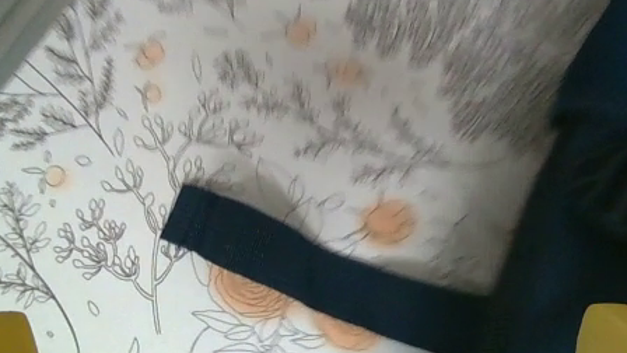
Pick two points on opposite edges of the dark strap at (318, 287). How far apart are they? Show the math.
Actual span ≈ 2.3 cm
Edges: (311, 307), (333, 253)
Span in pixels = sqrt((333 - 311)^2 + (307 - 253)^2) = 58 px
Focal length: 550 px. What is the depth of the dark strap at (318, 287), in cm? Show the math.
Distance = focal length * actual span / span in pixels = 550 * 2.3 / 58 = 21.8 cm
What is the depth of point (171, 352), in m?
0.213
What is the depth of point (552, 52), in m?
0.239
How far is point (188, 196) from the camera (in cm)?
22.8
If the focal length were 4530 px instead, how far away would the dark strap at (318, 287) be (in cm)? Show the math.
Distance = focal length * actual span / span in pixels = 4530 * 2.3 / 58 = 179.6 cm
